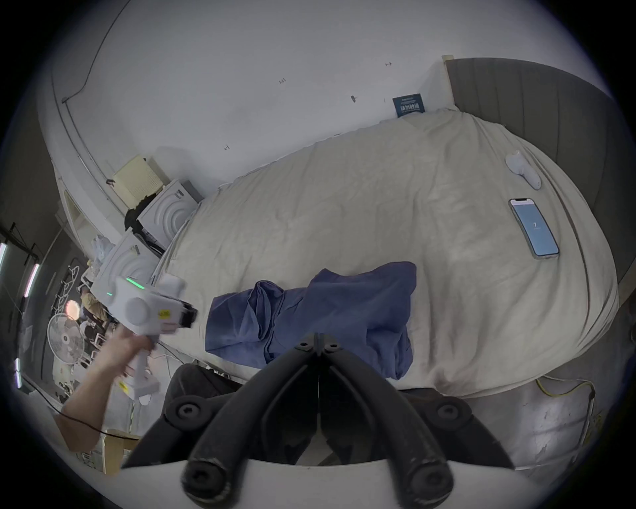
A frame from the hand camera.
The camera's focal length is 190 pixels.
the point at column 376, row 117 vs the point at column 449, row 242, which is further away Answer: The point at column 376, row 117.
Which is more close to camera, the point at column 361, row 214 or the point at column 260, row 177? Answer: The point at column 361, row 214.
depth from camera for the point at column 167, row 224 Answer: 1217 mm.
